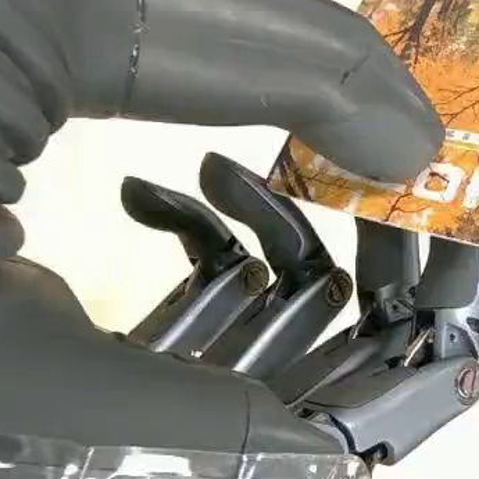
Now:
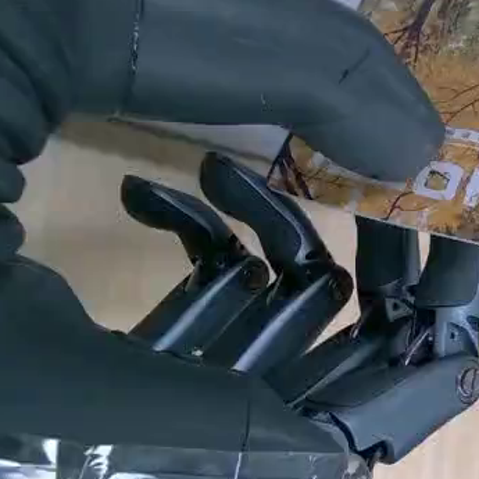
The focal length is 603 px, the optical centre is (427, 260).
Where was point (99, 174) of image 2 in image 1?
out of view
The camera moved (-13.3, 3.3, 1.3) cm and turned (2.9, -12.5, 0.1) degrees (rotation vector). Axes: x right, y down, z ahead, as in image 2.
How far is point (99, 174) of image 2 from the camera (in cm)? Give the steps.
Match in image 1: out of view, so can't triangulate
Estimated depth: about 18.1 cm
